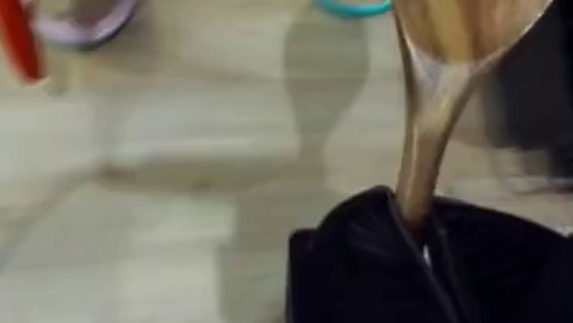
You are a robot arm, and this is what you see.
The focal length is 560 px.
Query: In this picture, how far from the camera is the black cutlery holder at pixel 562,62 in millimetres? A rough figure will do. Just the number.
Result: 370
Query: In this picture, how far from the camera is the spot at 155,13 in millimetres? A rough figure will do. Just the number.
Result: 460
Query: In this picture, how far from the camera is the spot at 11,234 in millimetres? A rough figure will do. Just the number.
Result: 411
Query: In this picture, how far from the camera is the spot at 136,17 in millimetres? A rough figure will do. Just the number.
Result: 456
Query: In this picture, how far from the camera is the spot at 51,104 in millimetres? A rough figure will do. Just the number.
Result: 432
Query: In this picture, how far from the camera is the spot at 170,124 in millimetres? A rough figure will do. Just the number.
Result: 447
Query: What's the camera depth reading for the spot at 87,37 in millimetres? A rough figure will do. Just the number.
Result: 432
